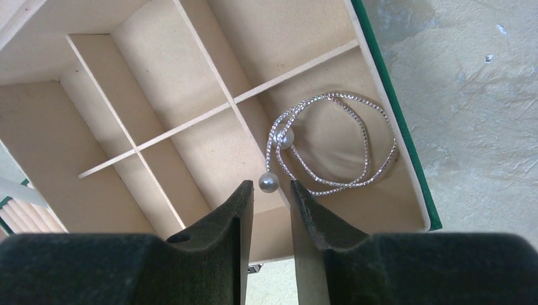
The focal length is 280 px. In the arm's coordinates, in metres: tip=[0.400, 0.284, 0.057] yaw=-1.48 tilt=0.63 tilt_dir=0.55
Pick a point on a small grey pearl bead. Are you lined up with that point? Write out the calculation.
Small grey pearl bead: pixel (268, 182)
Where the gripper would land if it went straight down: (275, 179)
Error right in the picture ≈ -0.003 m
Error up in the picture ≈ -0.002 m
Picture right, in the arm's axes = (cos(yaw), sin(yaw)) = (cos(-1.48), sin(-1.48)) = (0.091, -0.996)
Picture up, in the arm's axes = (-sin(yaw), cos(yaw)) = (0.996, 0.091)
Move = error right × picture right + error up × picture up = -0.003 × (0.091, -0.996) + (-0.002) × (0.996, 0.091) = (-0.002, 0.003) m
Goal = tip + move = (0.400, 0.284) + (-0.002, 0.003) = (0.398, 0.287) m
Distance to move = √((-0.002)² + 0.003²) = 0.004 m
Lined up (within 0.02 m)? 0.004 < 0.02, so yes
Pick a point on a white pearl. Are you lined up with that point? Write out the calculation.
White pearl: pixel (288, 139)
Where the gripper would land if it went straight down: (275, 179)
Error right in the picture ≈ 0.004 m
Error up in the picture ≈ 0.021 m
Picture right, in the arm's axes = (cos(yaw), sin(yaw)) = (cos(-1.48), sin(-1.48)) = (0.091, -0.996)
Picture up, in the arm's axes = (-sin(yaw), cos(yaw)) = (0.996, 0.091)
Move = error right × picture right + error up × picture up = 0.004 × (0.091, -0.996) + 0.021 × (0.996, 0.091) = (0.021, -0.002) m
Goal = tip + move = (0.400, 0.284) + (0.021, -0.002) = (0.421, 0.282) m
Distance to move = √(0.021² + (-0.002)²) = 0.021 m
Lined up (within 0.02 m)? 0.021 ≥ 0.02, so no
